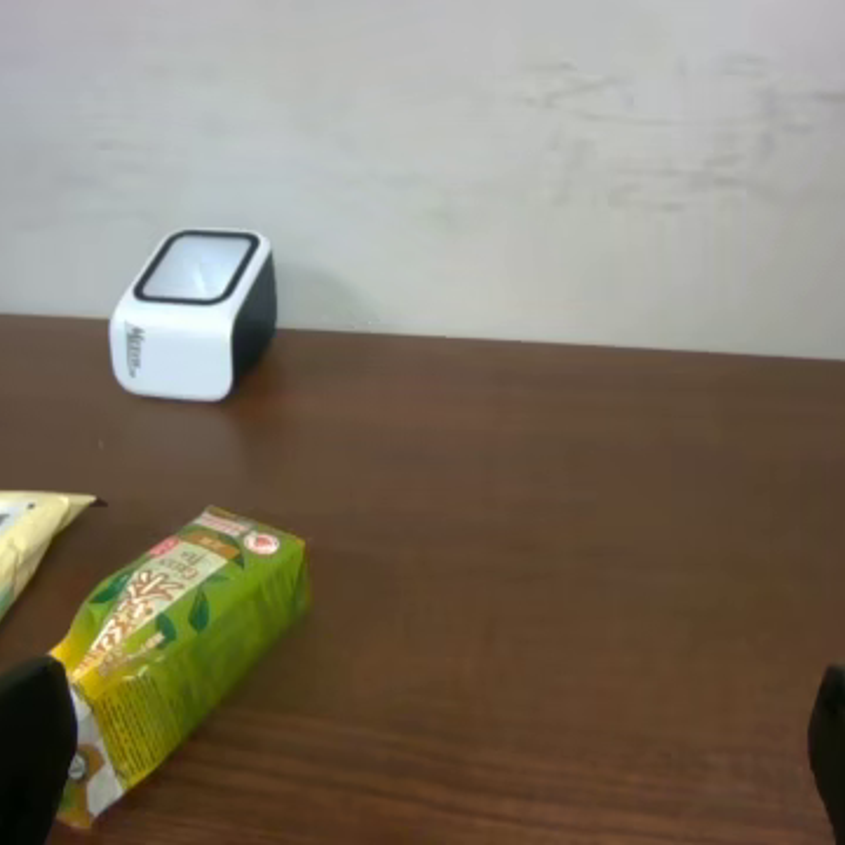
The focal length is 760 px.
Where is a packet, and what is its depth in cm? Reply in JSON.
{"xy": [188, 613], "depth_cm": 28.3}
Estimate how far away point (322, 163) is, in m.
0.585
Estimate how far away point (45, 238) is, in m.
0.648
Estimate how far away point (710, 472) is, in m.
0.460
